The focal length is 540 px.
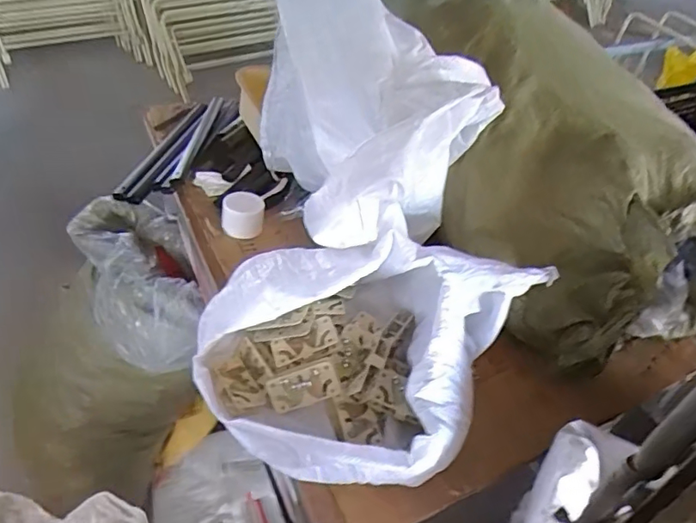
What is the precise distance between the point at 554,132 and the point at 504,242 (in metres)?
0.197

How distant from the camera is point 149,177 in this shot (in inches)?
36.02

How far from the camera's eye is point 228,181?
3.168 ft

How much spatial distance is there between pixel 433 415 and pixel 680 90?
187.3 cm

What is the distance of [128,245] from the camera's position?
4.011 ft

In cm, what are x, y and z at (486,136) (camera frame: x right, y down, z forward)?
(20.1, -18.1, 77.6)

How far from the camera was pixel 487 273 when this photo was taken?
0.627 metres

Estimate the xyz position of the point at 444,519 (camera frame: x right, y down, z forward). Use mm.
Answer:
(242, 646, 1341)

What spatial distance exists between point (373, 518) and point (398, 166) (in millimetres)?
358

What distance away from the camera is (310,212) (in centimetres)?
62.8

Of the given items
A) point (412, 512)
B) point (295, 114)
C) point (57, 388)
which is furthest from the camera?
point (57, 388)

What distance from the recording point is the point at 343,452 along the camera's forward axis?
49.4 centimetres

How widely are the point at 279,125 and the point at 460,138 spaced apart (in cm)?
32.2

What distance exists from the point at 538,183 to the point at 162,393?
90.1 cm

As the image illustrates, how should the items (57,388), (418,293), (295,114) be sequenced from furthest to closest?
(57,388)
(295,114)
(418,293)

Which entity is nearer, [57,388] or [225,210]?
[225,210]

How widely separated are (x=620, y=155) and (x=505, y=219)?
188 millimetres

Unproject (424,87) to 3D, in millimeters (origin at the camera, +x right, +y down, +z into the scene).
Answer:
(82, -186, 574)

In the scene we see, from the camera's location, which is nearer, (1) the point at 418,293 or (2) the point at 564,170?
(1) the point at 418,293

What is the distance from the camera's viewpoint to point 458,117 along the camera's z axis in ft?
1.843

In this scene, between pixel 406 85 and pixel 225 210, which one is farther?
pixel 225 210

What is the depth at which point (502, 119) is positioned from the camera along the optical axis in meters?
0.782

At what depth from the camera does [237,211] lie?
33.12 inches
